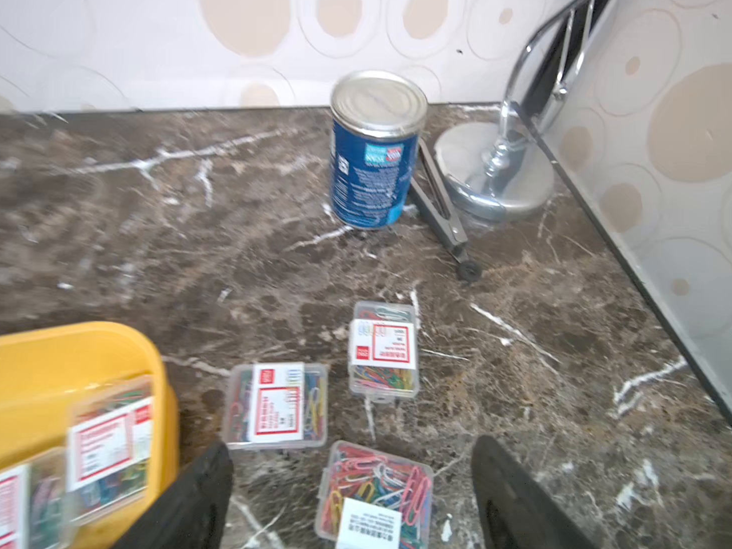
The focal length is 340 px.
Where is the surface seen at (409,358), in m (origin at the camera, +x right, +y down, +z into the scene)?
(0.032, 0.060, 0.260)

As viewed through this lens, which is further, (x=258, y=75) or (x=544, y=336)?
(x=258, y=75)

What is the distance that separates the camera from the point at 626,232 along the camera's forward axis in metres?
0.441

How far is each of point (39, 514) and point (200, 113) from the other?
1.322 feet

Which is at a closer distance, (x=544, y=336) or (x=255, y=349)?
(x=255, y=349)

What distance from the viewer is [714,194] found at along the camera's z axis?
351 millimetres

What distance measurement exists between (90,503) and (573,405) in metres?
0.340

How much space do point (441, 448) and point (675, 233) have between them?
357mm

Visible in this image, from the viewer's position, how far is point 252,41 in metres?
0.417

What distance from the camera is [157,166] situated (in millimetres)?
367

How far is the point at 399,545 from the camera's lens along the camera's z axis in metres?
0.201

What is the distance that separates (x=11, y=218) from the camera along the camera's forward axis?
0.310 metres

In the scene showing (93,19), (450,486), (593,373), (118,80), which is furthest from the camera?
(118,80)

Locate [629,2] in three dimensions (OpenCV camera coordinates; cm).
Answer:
(31.6, -30.7, 41.3)

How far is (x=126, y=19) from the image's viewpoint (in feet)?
1.221

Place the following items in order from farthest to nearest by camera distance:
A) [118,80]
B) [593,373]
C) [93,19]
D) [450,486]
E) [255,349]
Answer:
[118,80] → [93,19] → [593,373] → [255,349] → [450,486]

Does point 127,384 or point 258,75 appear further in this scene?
point 258,75

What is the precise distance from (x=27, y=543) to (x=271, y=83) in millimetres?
482

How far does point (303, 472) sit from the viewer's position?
23.5 centimetres

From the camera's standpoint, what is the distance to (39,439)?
21.9 cm

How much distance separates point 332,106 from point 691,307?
0.425m

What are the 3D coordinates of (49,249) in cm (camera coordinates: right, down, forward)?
(-29.5, -2.2, 29.8)

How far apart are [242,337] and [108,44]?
0.387 meters
